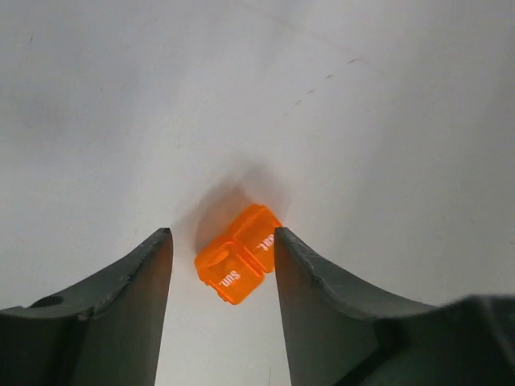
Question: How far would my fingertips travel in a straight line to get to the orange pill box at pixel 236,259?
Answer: about 0.069 meters

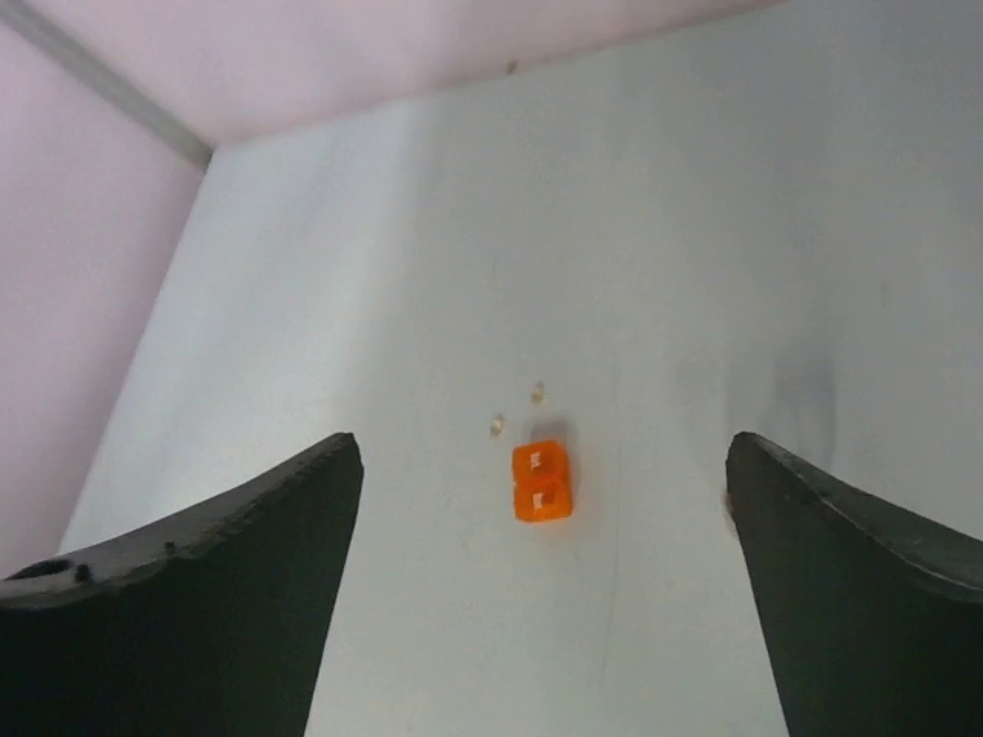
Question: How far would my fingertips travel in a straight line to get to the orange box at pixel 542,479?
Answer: about 0.350 meters

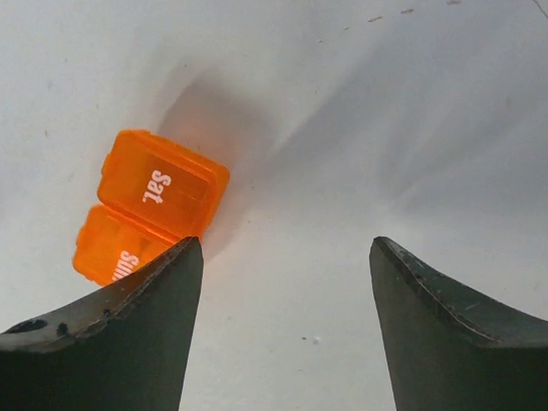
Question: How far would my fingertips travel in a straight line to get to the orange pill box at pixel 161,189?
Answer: about 0.047 meters

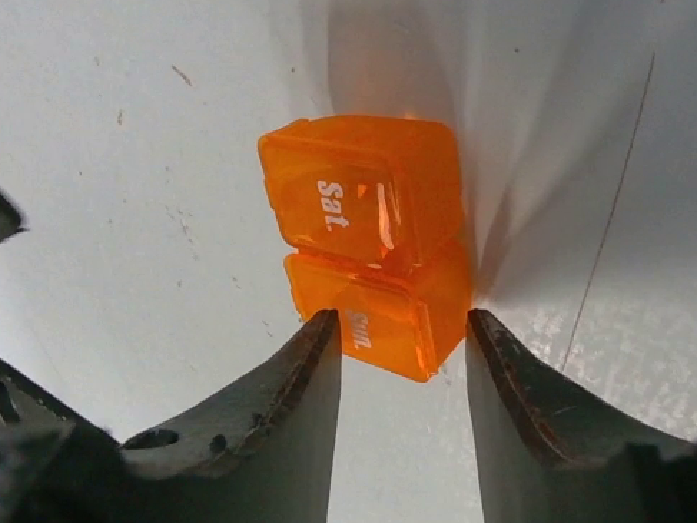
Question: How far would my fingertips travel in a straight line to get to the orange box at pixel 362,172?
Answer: about 0.043 meters

